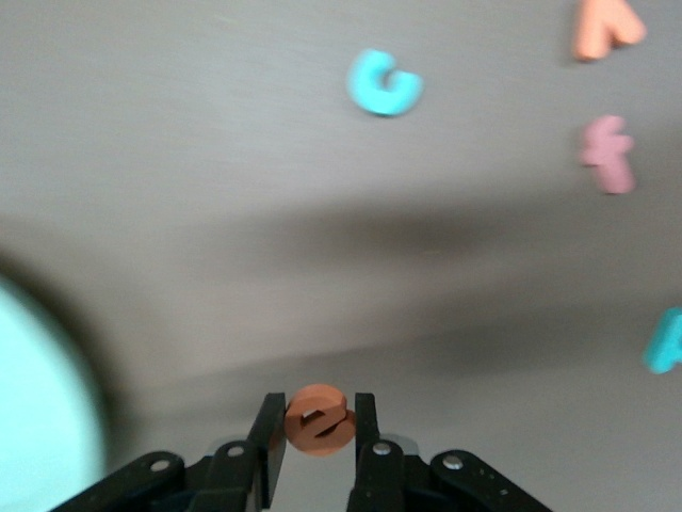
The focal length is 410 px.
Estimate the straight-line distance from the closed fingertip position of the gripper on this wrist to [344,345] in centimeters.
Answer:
4.6

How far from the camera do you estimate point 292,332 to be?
0.667 feet

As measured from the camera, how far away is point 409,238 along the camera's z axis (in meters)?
0.191

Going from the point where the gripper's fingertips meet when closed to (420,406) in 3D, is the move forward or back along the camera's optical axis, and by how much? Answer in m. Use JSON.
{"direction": "forward", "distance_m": 0.047}

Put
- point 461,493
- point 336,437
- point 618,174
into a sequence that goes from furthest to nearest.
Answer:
point 618,174 → point 336,437 → point 461,493

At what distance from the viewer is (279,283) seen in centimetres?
19.8

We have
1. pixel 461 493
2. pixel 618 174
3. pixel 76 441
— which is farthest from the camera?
pixel 76 441

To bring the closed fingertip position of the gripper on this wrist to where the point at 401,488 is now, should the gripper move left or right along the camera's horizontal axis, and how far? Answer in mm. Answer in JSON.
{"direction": "right", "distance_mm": 24}

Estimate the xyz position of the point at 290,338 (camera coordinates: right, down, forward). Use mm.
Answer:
(-27, 38, 204)

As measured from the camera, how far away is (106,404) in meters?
0.214

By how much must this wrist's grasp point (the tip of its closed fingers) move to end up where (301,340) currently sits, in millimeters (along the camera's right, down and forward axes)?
(-11, -23, 40)

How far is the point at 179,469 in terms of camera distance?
10.9 centimetres

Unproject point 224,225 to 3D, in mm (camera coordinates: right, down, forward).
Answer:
(-56, -16, 192)

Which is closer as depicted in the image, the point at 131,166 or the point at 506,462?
the point at 131,166

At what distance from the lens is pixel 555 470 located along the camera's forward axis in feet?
0.718

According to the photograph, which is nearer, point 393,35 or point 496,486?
point 496,486

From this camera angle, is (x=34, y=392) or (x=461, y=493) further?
(x=34, y=392)

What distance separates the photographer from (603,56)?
0.172m

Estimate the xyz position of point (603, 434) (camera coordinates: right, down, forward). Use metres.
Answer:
(0.135, 0.091, 0.213)

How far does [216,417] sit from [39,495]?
0.338ft

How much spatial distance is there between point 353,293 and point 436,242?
0.046 metres

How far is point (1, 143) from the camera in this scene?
0.606ft

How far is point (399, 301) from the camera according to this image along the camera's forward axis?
0.198 meters

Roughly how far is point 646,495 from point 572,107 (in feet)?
0.681

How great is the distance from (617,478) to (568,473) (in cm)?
2.6

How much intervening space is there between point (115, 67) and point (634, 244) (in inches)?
9.68
